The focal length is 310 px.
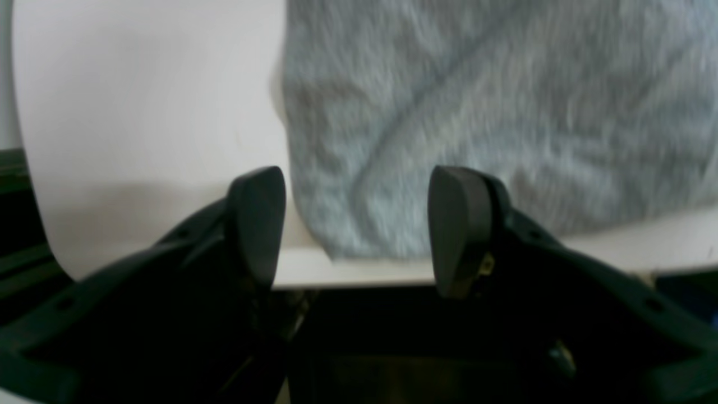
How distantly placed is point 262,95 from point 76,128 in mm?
162

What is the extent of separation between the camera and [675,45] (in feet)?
0.525

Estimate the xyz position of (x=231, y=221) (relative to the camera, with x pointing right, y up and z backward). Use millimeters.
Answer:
(-35, -4, -81)

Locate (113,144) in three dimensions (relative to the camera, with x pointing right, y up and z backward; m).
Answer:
(-0.196, 0.047, -0.235)

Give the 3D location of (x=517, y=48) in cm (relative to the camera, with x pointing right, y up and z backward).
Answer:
(8.7, 9.0, -17.4)

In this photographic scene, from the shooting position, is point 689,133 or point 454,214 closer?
point 454,214

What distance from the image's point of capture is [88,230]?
25.4cm

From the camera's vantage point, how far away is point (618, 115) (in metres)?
0.172

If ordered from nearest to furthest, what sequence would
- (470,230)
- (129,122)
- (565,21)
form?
(470,230), (565,21), (129,122)

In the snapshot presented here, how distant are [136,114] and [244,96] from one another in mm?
91

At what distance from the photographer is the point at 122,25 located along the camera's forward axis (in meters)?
0.213

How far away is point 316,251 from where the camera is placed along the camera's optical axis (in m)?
0.225

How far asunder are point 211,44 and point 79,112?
127 millimetres

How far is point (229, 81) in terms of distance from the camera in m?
0.209

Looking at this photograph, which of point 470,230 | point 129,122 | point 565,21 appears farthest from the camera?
point 129,122

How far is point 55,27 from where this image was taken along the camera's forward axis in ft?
0.726

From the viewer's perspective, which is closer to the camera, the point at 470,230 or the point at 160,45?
the point at 470,230

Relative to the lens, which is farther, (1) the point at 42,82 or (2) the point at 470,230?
(1) the point at 42,82

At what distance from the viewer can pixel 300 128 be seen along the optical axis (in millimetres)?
206

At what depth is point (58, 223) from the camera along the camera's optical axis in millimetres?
258

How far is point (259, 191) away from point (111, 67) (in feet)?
0.724

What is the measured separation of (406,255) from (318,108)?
11.6 centimetres

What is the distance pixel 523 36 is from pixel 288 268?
215 millimetres
